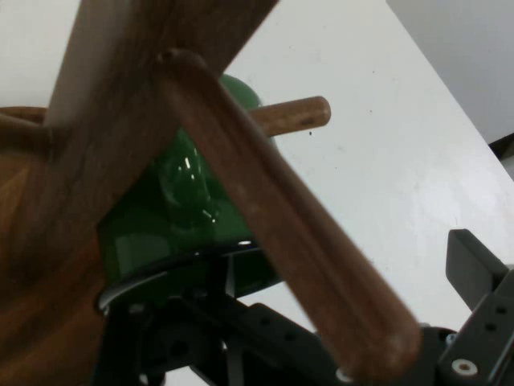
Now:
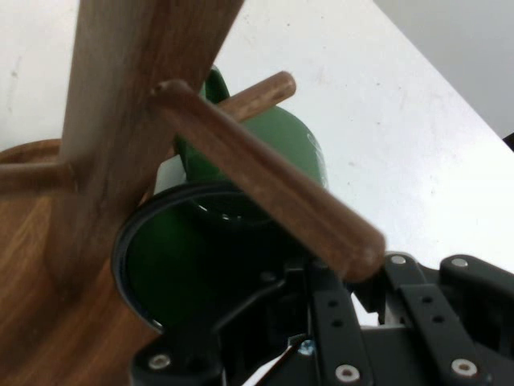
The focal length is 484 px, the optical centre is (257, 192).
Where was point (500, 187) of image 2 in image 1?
[483, 194]
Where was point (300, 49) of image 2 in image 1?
[303, 24]
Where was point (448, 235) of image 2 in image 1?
[427, 233]
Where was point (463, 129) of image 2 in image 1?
[454, 131]
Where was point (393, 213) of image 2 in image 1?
[376, 204]
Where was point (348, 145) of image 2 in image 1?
[340, 129]
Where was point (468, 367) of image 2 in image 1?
on the gripper
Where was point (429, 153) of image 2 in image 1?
[418, 149]
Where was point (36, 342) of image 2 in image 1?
out of view
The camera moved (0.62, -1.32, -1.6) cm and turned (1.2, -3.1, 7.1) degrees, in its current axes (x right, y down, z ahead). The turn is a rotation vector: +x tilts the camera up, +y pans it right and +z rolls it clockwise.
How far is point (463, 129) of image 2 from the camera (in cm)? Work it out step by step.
Match in image 1: (454, 131)
Lens distortion: small
With the camera's turn undone = (454, 131) rotated by (-1.2, 3.1, -7.1) degrees = (476, 114)
Parallax in y = 114 - 129 = -15 px
Pixels from centre = 114 - 192 = -78 px
Depth = (focal length × move down - pixels from centre × move ahead) / parallax = (484 × (-1.32) - (-78) × (-1.6)) / (-15) = (-638.88 - 124.8) / (-15) = -763.68 / (-15) = 50.9 cm
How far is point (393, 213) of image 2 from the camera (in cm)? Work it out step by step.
Match in image 1: (376, 204)
Lens distortion: small
With the camera's turn undone = (376, 204) rotated by (-1.2, 3.1, -7.1) degrees = (405, 198)
Parallax in y = 198 - 213 = -15 px
Pixels from centre = 198 - 192 = 6 px
Depth = (focal length × move down - pixels from centre × move ahead) / parallax = (484 × (-1.32) - 6 × (-1.6)) / (-15) = (-638.88 - (-9.6)) / (-15) = -629.28 / (-15) = 42.0 cm
